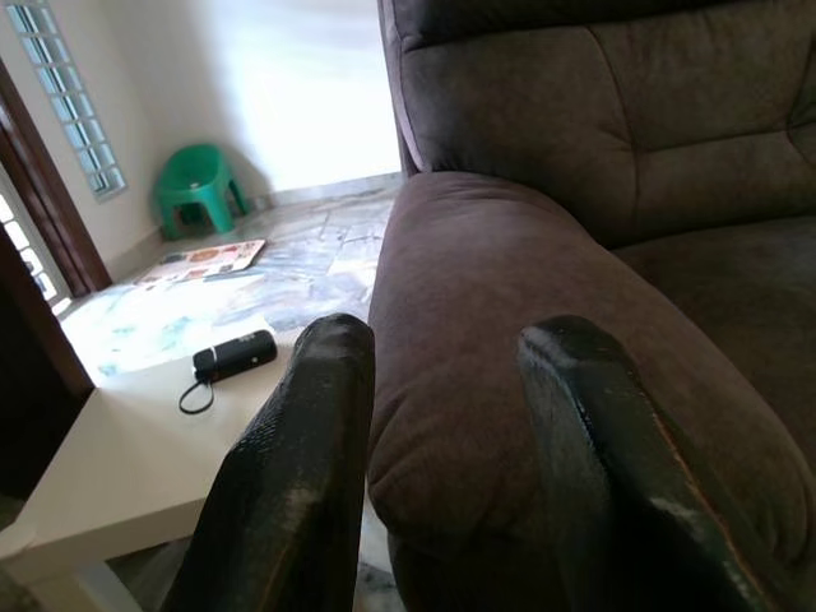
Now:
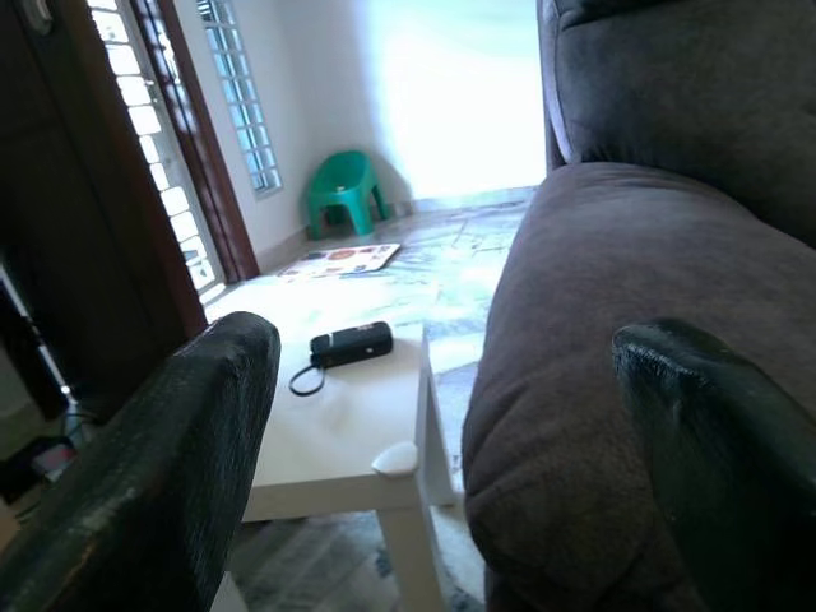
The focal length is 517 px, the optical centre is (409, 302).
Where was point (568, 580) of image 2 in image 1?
[447, 530]
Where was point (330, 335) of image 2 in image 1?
[213, 350]
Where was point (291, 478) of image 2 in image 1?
[196, 495]
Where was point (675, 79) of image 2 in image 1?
[501, 102]
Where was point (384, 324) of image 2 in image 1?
[266, 332]
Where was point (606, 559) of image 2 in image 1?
[471, 510]
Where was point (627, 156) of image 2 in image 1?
[470, 166]
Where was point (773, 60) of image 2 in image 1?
[572, 88]
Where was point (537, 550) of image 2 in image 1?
[425, 514]
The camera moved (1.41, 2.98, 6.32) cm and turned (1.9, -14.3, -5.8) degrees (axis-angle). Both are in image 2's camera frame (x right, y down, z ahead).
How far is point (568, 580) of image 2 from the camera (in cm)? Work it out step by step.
Same point in image 1: (447, 530)
Lens distortion: small
Without the rotation = (447, 530) rotated by (-1.9, 14.3, 5.8) degrees = (557, 572)
Shift in x = 557 − 568 = -11 px
Pixels from centre = 557 − 409 = 148 px
Depth = (focal length × move right − pixels from centre × move ahead) ÷ shift = (517 × 1.41 − 148 × 6.32) ÷ (-11) = (728.97 − 935.36) ÷ (-11) = -206.39 ÷ (-11) = 18.8 cm
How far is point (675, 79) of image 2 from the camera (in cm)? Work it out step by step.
Same point in image 1: (501, 102)
Lens distortion: small
Without the rotation = (501, 102) rotated by (-1.9, 14.3, 5.8) degrees = (662, 123)
Shift in y = 123 − 79 = 44 px
Pixels from centre = 123 − 302 = -179 px
Depth = (focal length × move down − pixels from centre × move ahead) ÷ shift = (517 × 2.98 − (-179) × 6.32) ÷ 44 = (1540.66 − (-1131.28)) ÷ 44 = 2671.94 ÷ 44 = 60.7 cm
